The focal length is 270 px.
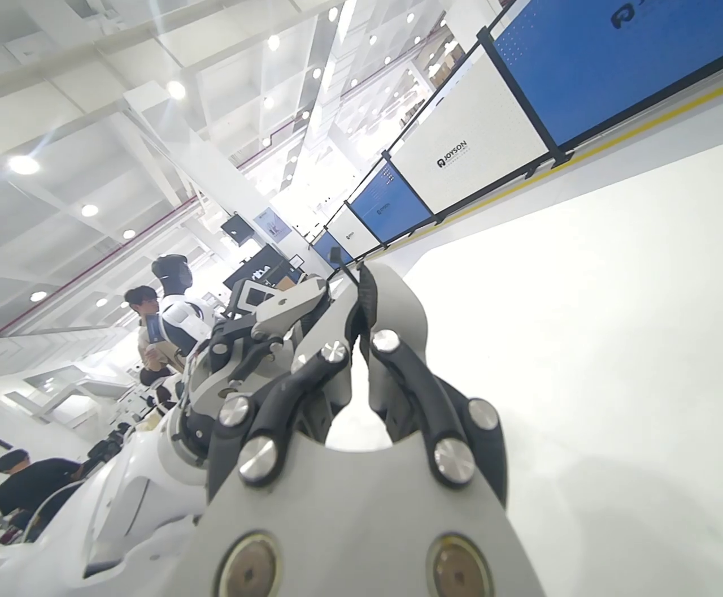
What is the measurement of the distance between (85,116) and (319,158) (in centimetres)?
459.5

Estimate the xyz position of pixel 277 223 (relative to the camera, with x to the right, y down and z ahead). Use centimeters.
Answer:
(-189.2, -133.7, 544.8)

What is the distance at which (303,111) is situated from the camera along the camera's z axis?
7190 mm

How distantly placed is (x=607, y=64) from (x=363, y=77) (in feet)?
23.539

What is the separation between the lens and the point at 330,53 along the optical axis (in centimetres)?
635.0

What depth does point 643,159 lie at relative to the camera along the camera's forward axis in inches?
54.79

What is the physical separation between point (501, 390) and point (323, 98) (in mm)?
8387

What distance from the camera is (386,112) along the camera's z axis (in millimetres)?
7217

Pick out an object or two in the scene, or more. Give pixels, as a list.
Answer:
- black zip tie (339, 257)

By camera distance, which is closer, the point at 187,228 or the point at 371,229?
the point at 371,229

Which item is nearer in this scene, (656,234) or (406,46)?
(656,234)

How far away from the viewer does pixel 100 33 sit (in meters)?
4.297

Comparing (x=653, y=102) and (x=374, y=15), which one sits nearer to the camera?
(x=653, y=102)

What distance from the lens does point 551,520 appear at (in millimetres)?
155

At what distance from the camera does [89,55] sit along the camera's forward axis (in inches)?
167.76

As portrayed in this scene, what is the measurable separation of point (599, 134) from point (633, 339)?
249.3cm

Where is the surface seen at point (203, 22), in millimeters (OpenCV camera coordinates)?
(-3136, -5017, 4794)

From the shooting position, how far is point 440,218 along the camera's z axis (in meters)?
3.226
